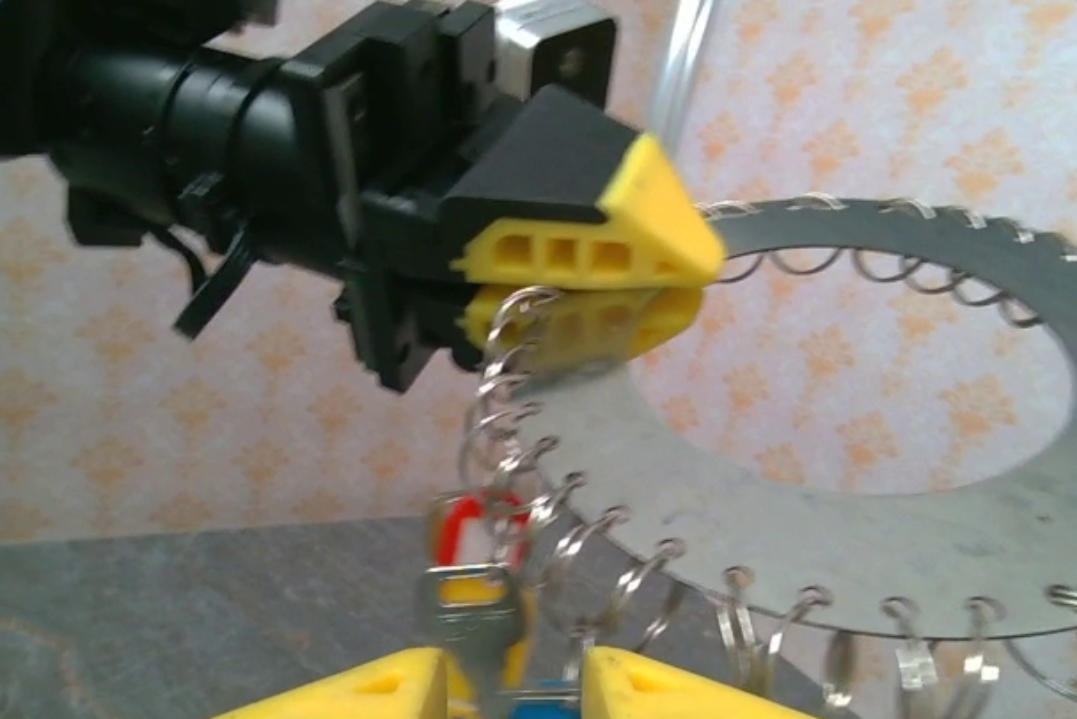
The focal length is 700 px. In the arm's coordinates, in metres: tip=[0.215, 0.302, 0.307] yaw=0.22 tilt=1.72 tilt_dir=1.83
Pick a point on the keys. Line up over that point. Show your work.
Keys: at (474, 613)
Spot straight below the gripper: below the image
Gap right in the image ≈ -0.005 m
Gap up in the image ≈ 0.048 m
Image right, in the arm's axes = (cos(yaw), sin(yaw)) = (cos(0.22), sin(0.22)) = (0.976, 0.218)
Image up, in the arm's axes = (-sin(yaw), cos(yaw)) = (-0.218, 0.976)
Move = gap right × image right + gap up × image up = -0.005 × (0.976, 0.218) + 0.048 × (-0.218, 0.976) = (-0.015, 0.046) m
New position = tip + move = (0.215, 0.302) + (-0.015, 0.046) = (0.200, 0.348) m
Length of the move = √((-0.015)² + 0.046²) = 0.048 m
Lined up already (within 0.02 m)? 0.048 ≥ 0.02, so no
